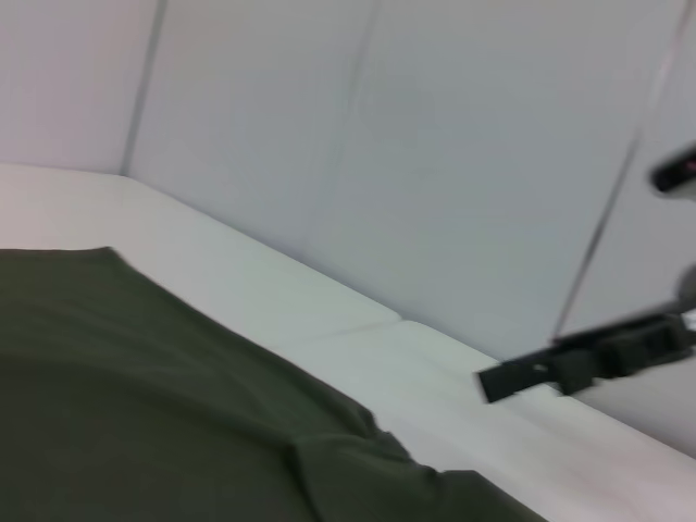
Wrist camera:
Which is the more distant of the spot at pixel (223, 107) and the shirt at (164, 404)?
spot at pixel (223, 107)

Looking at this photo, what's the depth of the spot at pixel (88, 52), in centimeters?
101.0

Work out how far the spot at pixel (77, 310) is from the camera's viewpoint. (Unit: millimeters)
564

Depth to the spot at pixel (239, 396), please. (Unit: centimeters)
49.7

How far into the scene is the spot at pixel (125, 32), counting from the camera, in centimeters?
105.0

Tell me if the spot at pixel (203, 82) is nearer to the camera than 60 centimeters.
No.

